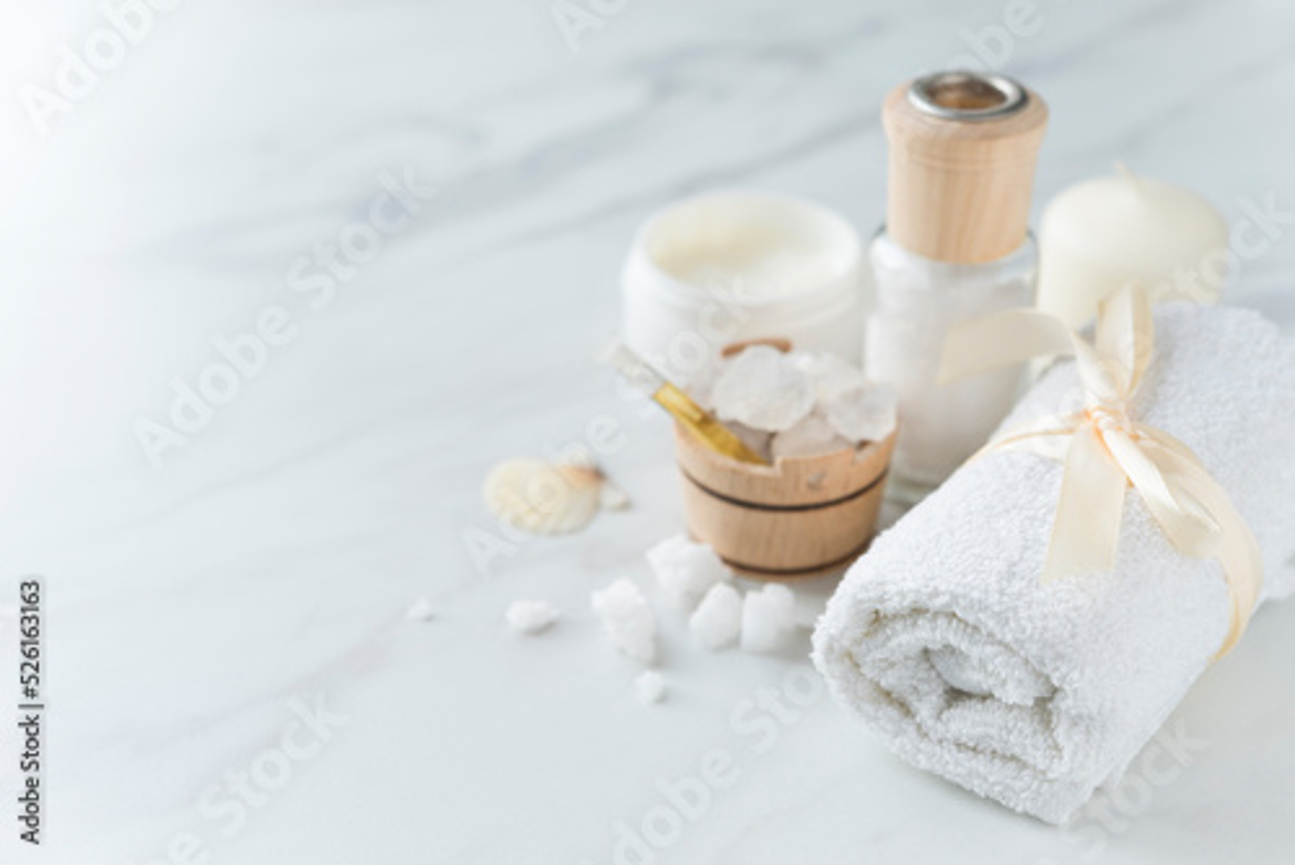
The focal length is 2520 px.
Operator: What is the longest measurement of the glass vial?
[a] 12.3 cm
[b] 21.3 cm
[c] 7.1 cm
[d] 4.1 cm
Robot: [a]
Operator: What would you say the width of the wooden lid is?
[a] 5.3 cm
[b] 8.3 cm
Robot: [a]
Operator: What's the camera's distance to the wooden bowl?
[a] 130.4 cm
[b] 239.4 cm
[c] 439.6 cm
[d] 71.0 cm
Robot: [d]
